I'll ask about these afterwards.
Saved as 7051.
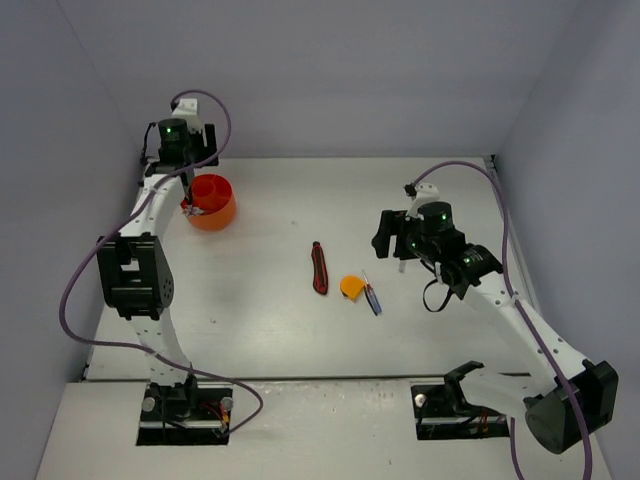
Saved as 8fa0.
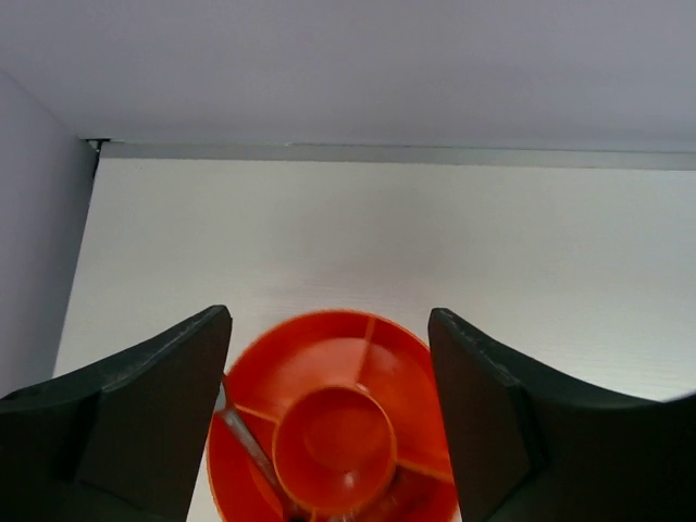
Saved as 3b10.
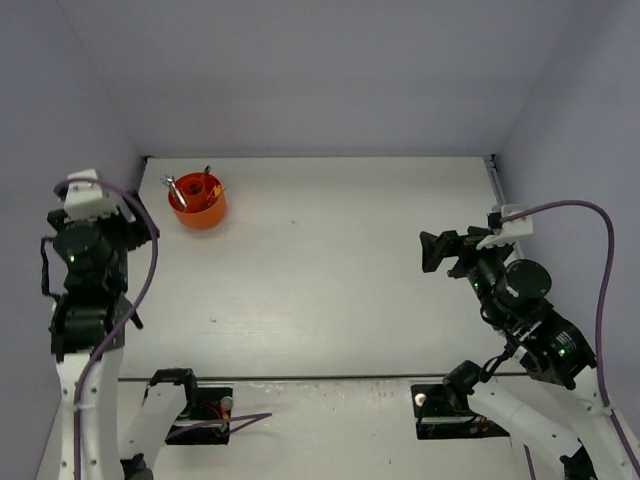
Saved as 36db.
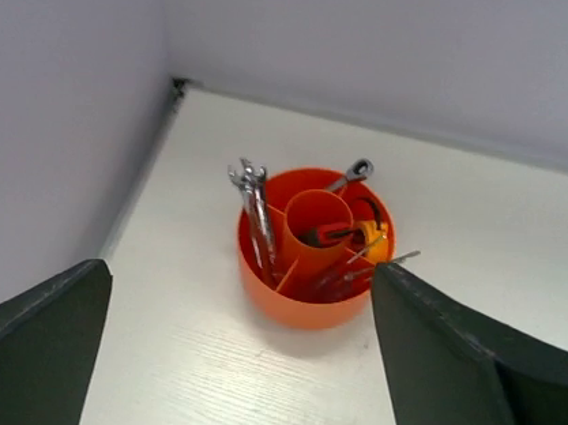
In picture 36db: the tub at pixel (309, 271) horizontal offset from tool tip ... 5 centimeters right
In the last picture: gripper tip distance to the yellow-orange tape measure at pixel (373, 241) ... 37 centimeters
